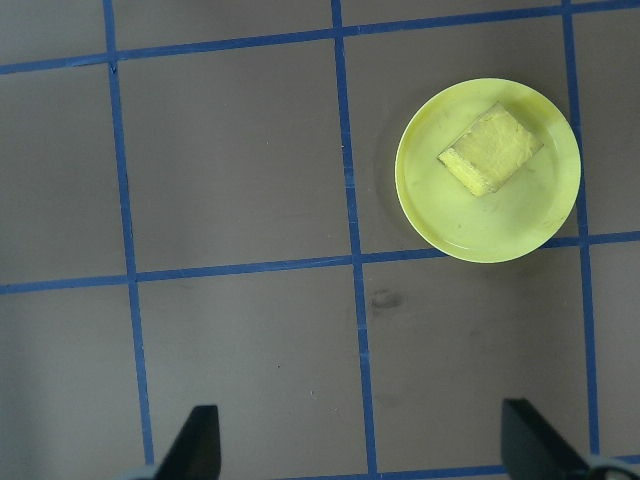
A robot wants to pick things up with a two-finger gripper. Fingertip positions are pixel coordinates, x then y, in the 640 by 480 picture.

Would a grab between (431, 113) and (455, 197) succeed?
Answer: No

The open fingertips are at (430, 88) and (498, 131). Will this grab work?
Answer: No

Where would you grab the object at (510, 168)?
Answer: [[454, 128], [518, 175]]

